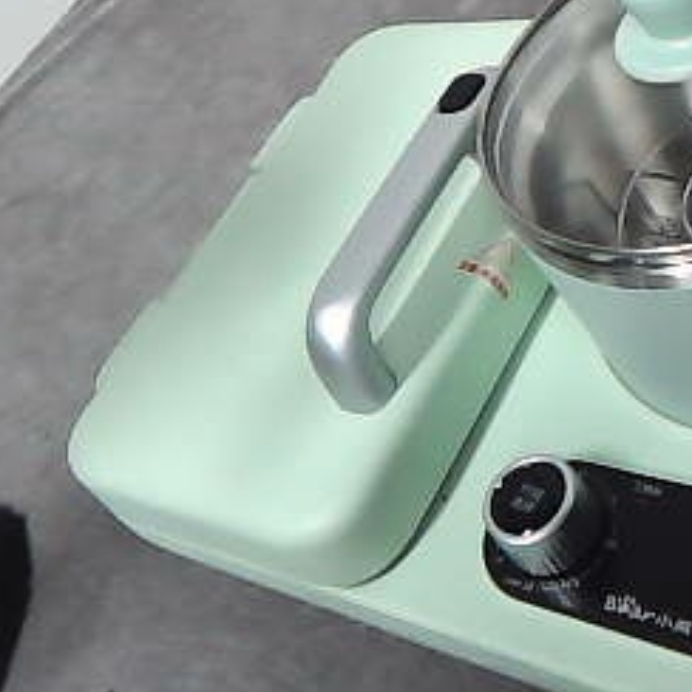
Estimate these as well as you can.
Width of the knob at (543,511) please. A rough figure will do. To fit around the knob at (543,511), the fingers should spread 37 millimetres.
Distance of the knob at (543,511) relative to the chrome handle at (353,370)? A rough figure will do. A string stretched from the chrome handle at (353,370) to the knob at (543,511) would measure 81 millimetres.
